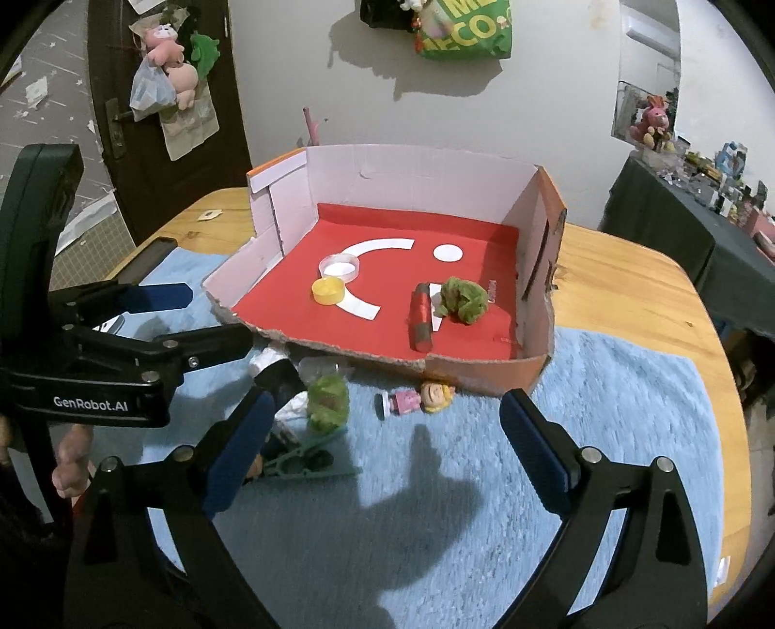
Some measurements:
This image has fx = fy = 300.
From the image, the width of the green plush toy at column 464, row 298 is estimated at 40 millimeters.
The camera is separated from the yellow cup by 271 millimeters.
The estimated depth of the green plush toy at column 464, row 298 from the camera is 234 millimeters.
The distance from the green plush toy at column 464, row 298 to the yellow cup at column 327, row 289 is 122 millimeters.
